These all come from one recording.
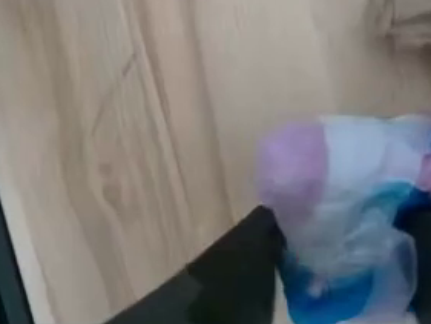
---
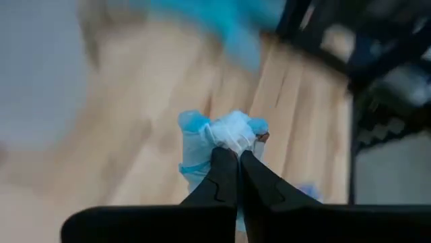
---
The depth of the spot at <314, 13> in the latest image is 0.438 m.
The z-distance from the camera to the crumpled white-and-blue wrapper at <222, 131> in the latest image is 0.112 m.
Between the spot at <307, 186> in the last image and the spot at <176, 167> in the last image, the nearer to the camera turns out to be the spot at <176, 167> in the last image.
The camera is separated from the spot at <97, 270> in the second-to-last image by 0.137 m.
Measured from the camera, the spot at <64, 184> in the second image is 0.254 m away.
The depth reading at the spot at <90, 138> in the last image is 0.283 m.
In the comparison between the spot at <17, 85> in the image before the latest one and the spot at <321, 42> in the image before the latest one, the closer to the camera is the spot at <321, 42> in the image before the latest one.
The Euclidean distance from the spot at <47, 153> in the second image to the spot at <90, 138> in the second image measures 0.049 m.
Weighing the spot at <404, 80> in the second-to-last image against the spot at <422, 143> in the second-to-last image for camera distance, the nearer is the spot at <422, 143> in the second-to-last image.
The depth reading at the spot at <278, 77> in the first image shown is 0.119 m.
